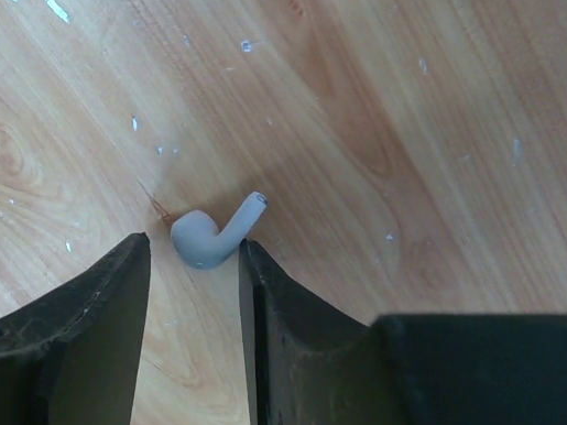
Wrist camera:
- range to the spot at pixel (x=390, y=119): 130mm
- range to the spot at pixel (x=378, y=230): 146mm
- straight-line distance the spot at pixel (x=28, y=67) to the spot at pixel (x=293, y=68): 78mm
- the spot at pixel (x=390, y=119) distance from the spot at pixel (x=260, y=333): 74mm
